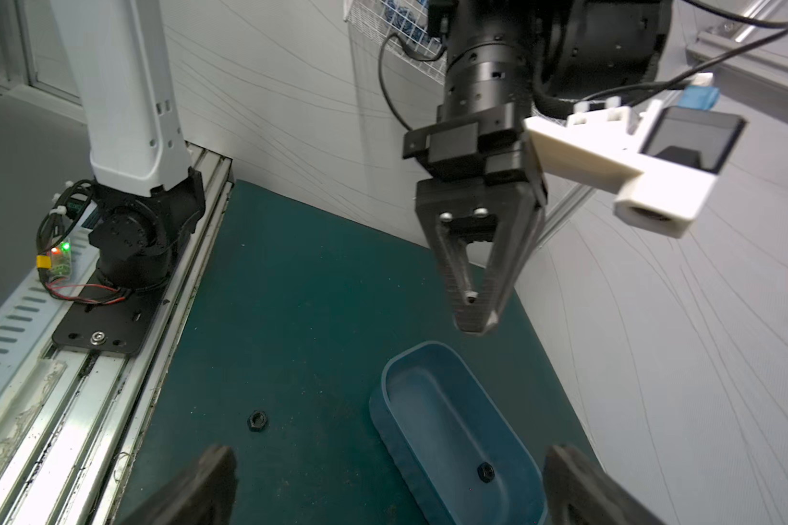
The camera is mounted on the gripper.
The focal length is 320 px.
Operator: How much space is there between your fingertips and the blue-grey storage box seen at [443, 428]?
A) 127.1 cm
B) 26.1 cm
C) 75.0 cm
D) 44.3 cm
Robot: D)
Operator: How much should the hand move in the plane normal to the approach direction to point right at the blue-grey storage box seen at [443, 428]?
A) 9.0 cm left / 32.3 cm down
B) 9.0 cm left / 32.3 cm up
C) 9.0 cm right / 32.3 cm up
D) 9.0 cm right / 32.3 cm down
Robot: D)
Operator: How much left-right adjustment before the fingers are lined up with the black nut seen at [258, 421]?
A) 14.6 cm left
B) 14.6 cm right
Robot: A)
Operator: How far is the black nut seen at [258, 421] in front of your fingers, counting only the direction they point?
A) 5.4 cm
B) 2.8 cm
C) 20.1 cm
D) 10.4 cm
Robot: C)
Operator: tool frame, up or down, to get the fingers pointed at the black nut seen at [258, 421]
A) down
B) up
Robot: A)
